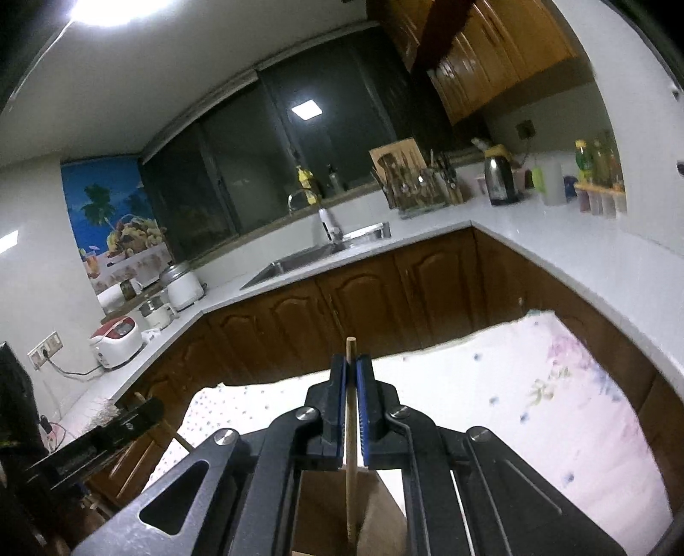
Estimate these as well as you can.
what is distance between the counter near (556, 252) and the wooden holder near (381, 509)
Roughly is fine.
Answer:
60 centimetres
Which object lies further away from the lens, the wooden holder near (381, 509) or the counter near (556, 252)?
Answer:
the counter
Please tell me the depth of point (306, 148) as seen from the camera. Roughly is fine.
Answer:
157 centimetres
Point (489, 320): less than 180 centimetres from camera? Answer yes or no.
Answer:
yes
